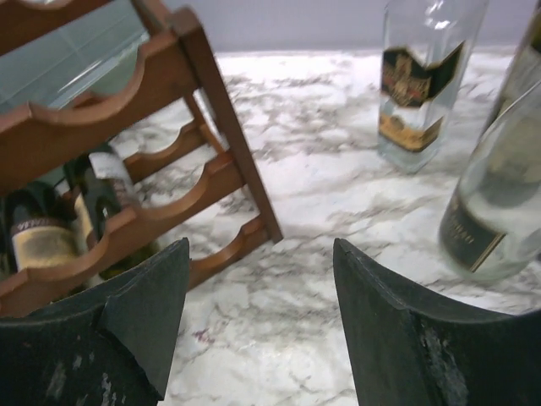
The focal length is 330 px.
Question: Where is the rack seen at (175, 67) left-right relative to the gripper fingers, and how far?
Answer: Left by 5.3 centimetres.

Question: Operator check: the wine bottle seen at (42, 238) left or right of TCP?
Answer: Left.

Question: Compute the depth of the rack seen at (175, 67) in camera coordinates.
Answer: ~20.0 centimetres.

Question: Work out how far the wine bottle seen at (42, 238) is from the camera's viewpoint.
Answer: ~37.7 centimetres.

